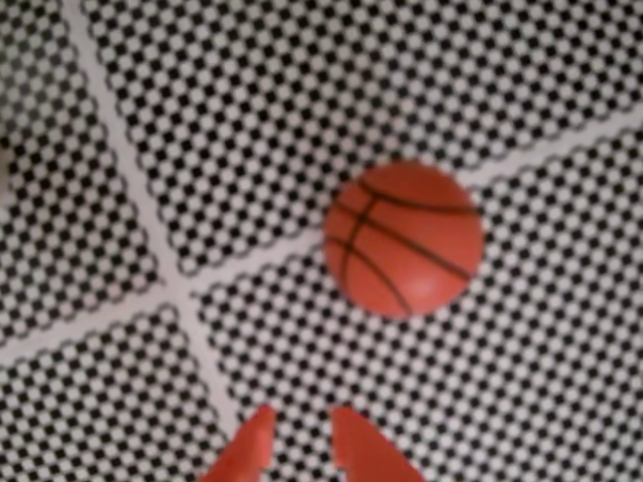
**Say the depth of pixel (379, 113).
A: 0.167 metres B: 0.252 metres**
A

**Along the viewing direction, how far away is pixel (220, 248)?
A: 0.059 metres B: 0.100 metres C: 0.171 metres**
C

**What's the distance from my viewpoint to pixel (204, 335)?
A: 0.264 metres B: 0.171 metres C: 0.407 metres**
B

